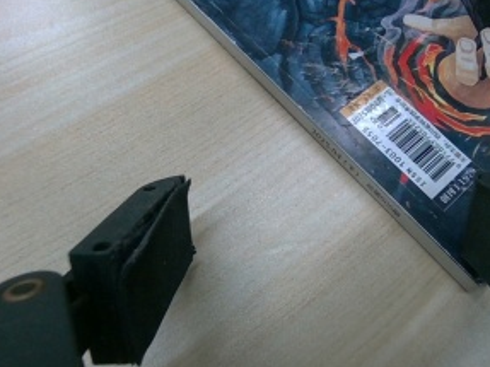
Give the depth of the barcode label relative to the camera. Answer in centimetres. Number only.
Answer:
11.4
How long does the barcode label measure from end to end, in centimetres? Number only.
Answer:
3.9
